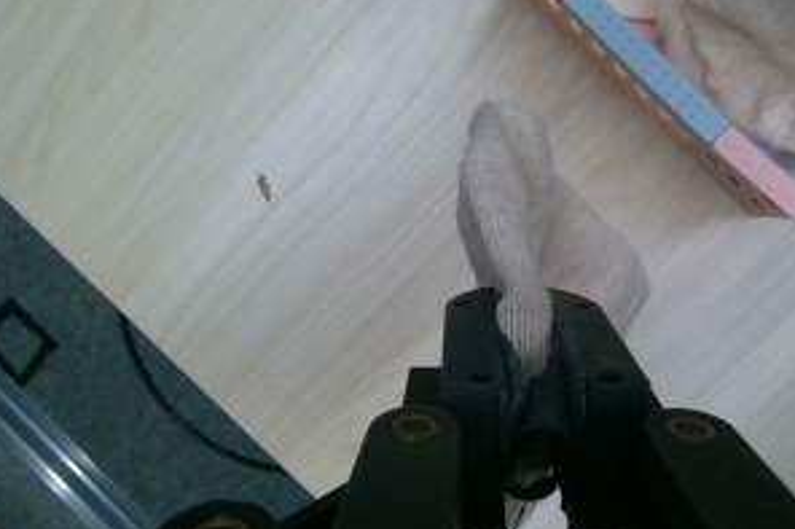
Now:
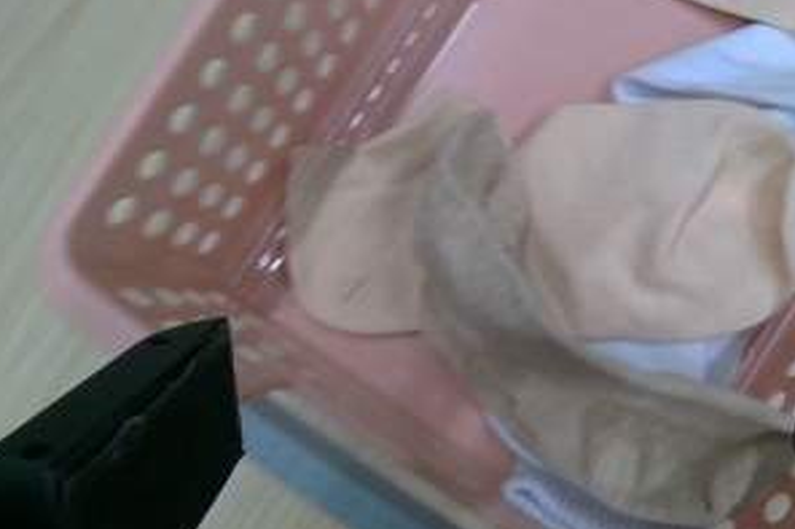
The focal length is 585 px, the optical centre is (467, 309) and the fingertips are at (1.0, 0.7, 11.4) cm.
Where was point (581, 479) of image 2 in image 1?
[751, 125]
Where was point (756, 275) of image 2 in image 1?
out of view
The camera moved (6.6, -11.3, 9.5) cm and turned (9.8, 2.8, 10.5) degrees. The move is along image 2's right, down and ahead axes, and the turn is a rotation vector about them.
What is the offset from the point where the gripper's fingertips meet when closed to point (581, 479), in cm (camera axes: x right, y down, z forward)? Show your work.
In image 1: (751, 125)
Lens distortion: small
Without the rotation = (751, 125) rotated by (-9.8, -2.8, -10.5) degrees = (678, 190)
Shift in y = 190 - 479 = -289 px
Pixels from centre = 190 - 309 = -119 px
Depth = (focal length * move down - pixels from centre * move ahead) / shift = (585 * (-11.3) - (-119) * 9.5) / (-289) = (-6610.5 - (-1130.5)) / (-289) = -5480 / (-289) = 19.0 cm
Right of the camera = (x - centre x) * depth / focal length = (581 - 467) * 19.0 / 585 = 3.7 cm
Down from the camera = (y - centre y) * depth / focal length = (479 - 309) * 19.0 / 585 = 5.5 cm
Offset = (right, down, depth) - fingertips = (3.7, 5.5, 19.0) - (1.0, 0.7, 11.4) = (2.7, 4.8, 7.6) cm
Between the fingers? no
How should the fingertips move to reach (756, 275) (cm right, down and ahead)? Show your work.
In image 1: out of view, so can't triangulate
Depth by eye ≈ 19.4 cm
Right of the camera = (x - centre x) * depth / focal length = (756 - 467) * 19.4 / 585 = 9.6 cm
Down from the camera = (y - centre y) * depth / focal length = (275 - 309) * 19.4 / 585 = -1.1 cm
Offset = (right, down, depth) - fingertips = (9.6, -1.1, 19.4) - (1.0, 0.7, 11.4) = (8.6, -1.8, 8.0) cm
Between the fingers? no
